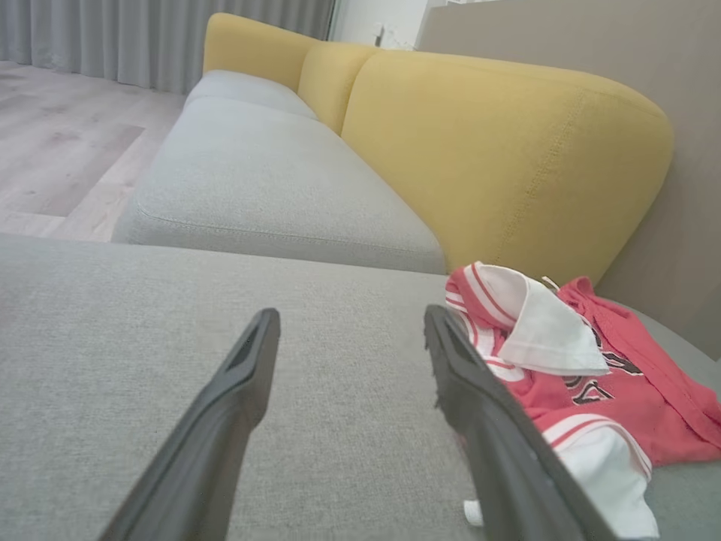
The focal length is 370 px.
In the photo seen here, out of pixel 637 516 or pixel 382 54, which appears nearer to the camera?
pixel 637 516

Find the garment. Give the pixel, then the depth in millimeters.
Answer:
(589, 361), 320 millimeters

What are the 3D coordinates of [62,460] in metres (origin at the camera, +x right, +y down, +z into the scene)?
(-0.146, 0.094, 0.166)

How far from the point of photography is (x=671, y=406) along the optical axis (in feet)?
1.12

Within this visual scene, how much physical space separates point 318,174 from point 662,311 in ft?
2.30

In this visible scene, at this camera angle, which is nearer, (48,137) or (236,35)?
(48,137)

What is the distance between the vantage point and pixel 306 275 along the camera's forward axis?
1.292 ft

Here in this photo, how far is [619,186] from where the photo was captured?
0.63 metres

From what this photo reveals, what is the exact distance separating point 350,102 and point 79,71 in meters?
2.75

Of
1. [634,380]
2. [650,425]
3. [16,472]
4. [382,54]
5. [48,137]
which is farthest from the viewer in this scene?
[48,137]

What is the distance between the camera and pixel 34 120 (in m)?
1.67

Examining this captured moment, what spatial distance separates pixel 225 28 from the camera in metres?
2.32

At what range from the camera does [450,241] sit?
2.497ft

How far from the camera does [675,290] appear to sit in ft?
2.17

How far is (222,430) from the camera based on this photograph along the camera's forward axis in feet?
0.22

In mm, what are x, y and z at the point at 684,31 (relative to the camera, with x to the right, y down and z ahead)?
(611, -452, 688)

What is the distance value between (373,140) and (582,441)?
112.0cm

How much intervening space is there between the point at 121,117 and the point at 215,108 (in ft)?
4.48
